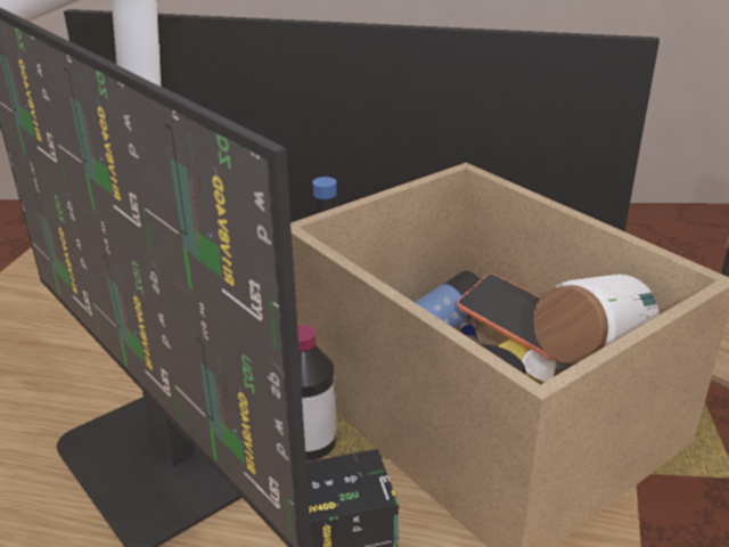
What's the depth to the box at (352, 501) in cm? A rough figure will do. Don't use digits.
Seventy-two centimetres
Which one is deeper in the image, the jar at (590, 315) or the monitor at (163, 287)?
The jar
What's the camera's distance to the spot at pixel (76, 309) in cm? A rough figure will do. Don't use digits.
Ninety-four centimetres
